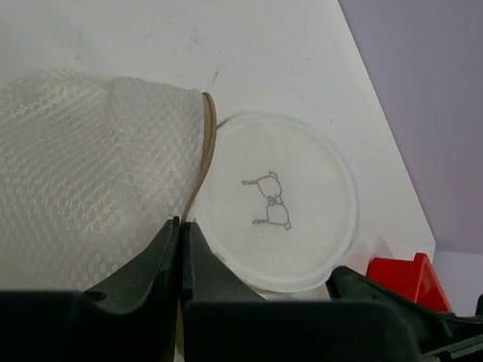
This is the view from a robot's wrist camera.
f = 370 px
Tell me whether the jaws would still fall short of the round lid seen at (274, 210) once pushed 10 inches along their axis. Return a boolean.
False
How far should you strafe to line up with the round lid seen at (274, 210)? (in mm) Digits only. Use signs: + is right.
75
